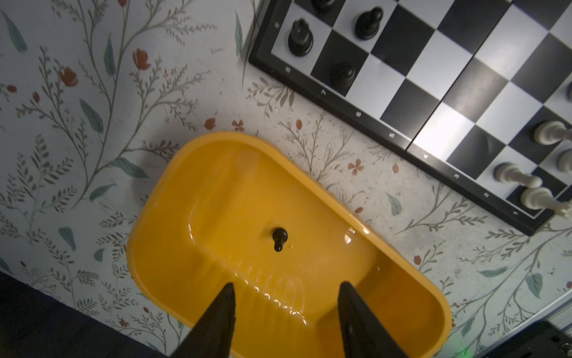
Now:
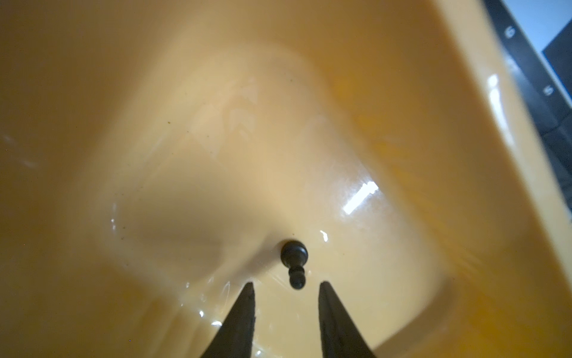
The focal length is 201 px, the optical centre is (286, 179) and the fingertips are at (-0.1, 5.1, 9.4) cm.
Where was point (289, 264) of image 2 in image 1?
[275, 239]
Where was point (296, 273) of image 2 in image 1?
[277, 243]
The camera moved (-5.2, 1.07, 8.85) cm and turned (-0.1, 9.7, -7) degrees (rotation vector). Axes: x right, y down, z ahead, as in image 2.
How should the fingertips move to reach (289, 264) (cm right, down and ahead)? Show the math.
In image 1: (275, 239)
Lens distortion: small
Without the rotation = (275, 239) rotated by (0.1, -9.7, 7) degrees = (233, 236)
Shift in x = 233 − 289 = -56 px
Pixels from centre = 233 − 286 = -53 px
Depth = (focal length × move right − pixels from centre × move ahead) ÷ shift = (201 × (-5.2) − (-53) × 8.85) ÷ (-56) = (-1045.2 − (-469.05)) ÷ (-56) = -576.15 ÷ (-56) = 10.3 cm
Right of the camera ≈ 0.1 cm
Down from the camera ≈ 4.1 cm
From the fingertips = (right, down, depth) − fingertips = (0.1, 4.1, 10.3) − (-0.1, 5.1, 9.4) = (0.2, -1.0, 0.9) cm
If I closed now, would that point be between the fingertips? maybe
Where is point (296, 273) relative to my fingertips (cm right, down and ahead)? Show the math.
In image 1: (277, 243)
Lens distortion: small
Without the rotation = (277, 243) rotated by (0.1, -9.7, 7) degrees = (234, 241)
Shift in x = 234 − 296 = -62 px
Pixels from centre = 234 − 286 = -52 px
Depth = (focal length × move right − pixels from centre × move ahead) ÷ shift = (201 × (-5.2) − (-52) × 8.85) ÷ (-62) = (-1045.2 − (-460.2)) ÷ (-62) = -585 ÷ (-62) = 9.4 cm
Right of the camera ≈ 0.5 cm
Down from the camera ≈ 4.1 cm
From the fingertips = (right, down, depth) − fingertips = (0.5, 4.1, 9.4) − (-0.1, 5.1, 9.4) = (0.6, -1.0, 0.0) cm
If I closed now, would that point be between the fingertips? maybe
